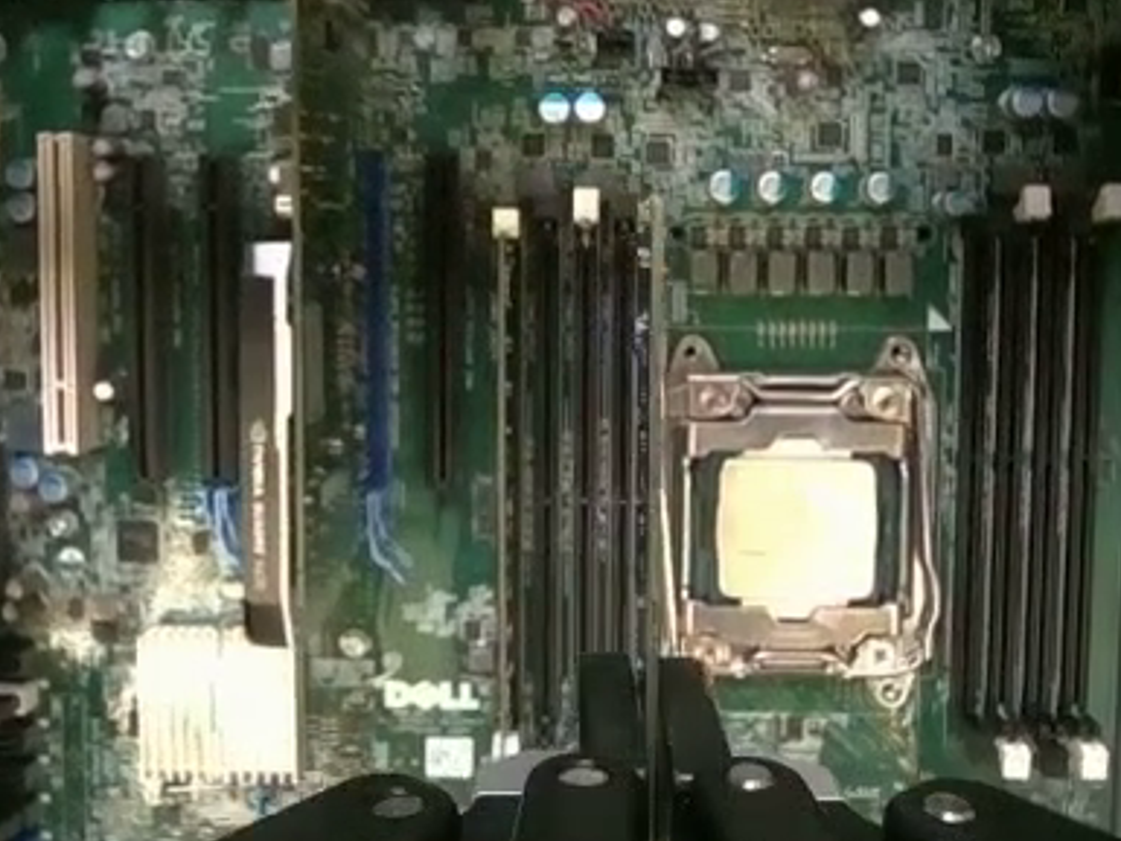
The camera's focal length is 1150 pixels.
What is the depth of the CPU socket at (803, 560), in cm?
31.7
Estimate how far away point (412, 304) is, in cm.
31.4
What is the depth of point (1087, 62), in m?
0.305
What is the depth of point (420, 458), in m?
0.316
